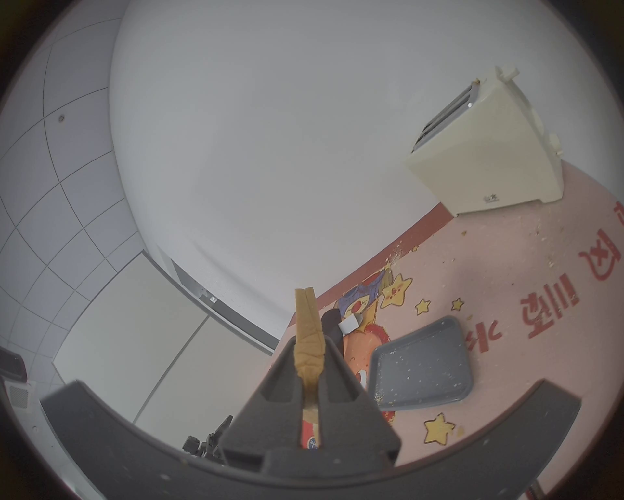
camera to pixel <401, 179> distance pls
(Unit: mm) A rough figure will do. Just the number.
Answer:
362
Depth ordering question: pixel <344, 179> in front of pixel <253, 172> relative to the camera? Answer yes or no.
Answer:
Yes
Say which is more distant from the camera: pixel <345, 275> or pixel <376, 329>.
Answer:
pixel <345, 275>
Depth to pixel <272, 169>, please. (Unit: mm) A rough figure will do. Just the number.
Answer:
480
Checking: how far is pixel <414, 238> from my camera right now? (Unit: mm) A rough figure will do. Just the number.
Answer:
379
